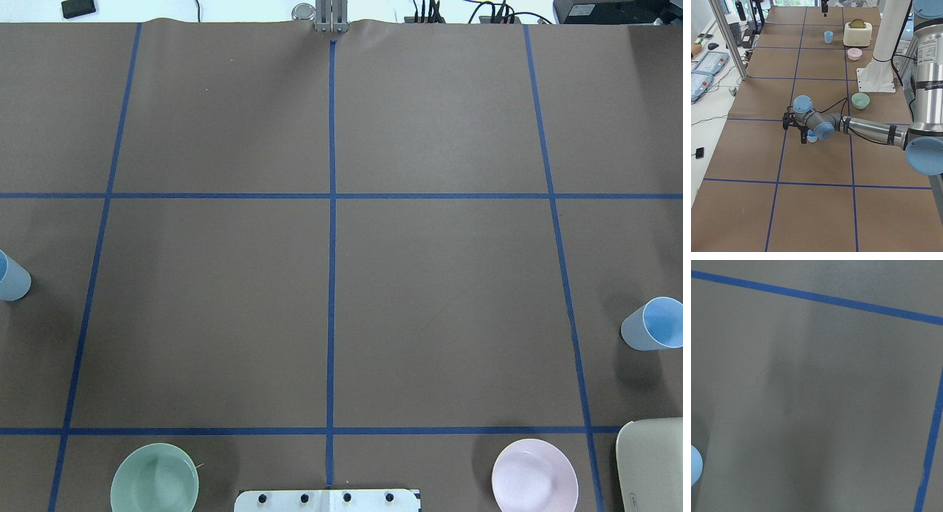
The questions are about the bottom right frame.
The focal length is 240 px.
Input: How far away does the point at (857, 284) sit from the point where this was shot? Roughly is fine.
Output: About 315 millimetres
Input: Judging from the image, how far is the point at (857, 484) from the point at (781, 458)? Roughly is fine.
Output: About 100 millimetres
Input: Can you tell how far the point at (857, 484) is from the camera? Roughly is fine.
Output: About 304 millimetres
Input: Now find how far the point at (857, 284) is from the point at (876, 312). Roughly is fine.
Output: About 44 millimetres
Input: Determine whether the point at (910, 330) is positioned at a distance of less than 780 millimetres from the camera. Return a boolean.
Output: True
